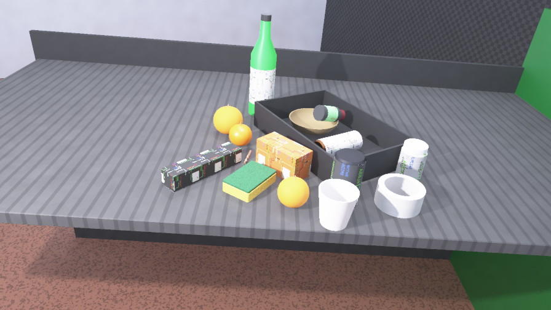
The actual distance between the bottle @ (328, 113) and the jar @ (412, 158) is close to 0.27 m.
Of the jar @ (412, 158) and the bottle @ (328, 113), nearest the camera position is the jar.
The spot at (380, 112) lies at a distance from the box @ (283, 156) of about 0.56 m.
